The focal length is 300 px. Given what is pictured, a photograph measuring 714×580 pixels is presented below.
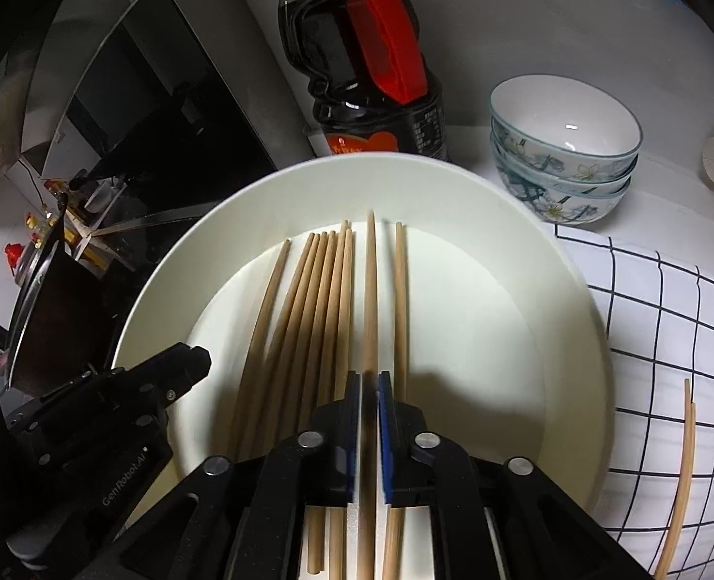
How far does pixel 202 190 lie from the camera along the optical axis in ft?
1.150

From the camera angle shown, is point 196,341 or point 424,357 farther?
point 196,341

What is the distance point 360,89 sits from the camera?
16.9cm

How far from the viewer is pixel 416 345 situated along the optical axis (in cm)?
16.5

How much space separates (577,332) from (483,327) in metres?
0.063

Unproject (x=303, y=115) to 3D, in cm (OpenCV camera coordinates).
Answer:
(-6.4, -20.6, 30.6)

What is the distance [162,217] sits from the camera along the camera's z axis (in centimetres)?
43.5

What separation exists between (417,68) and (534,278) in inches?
5.63

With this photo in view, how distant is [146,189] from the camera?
0.386 meters

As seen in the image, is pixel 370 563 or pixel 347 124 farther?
pixel 347 124

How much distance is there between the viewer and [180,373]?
12.6 centimetres

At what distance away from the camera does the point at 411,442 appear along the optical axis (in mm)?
73

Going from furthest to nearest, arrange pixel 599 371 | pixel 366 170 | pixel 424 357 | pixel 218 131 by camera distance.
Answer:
1. pixel 218 131
2. pixel 366 170
3. pixel 424 357
4. pixel 599 371

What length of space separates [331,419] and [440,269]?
0.419 feet

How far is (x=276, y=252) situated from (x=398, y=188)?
11.2 centimetres

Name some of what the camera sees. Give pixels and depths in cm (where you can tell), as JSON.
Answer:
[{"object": "dark soy sauce bottle", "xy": [365, 70], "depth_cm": 16.0}, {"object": "large white plate", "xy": [534, 254], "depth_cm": 12.2}, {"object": "chopstick", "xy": [371, 284], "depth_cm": 18.6}, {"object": "checked cloth", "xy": [656, 322]}]

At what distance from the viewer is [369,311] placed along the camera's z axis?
0.580 ft

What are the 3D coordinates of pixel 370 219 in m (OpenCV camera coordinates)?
(0.010, -0.050, 0.209)
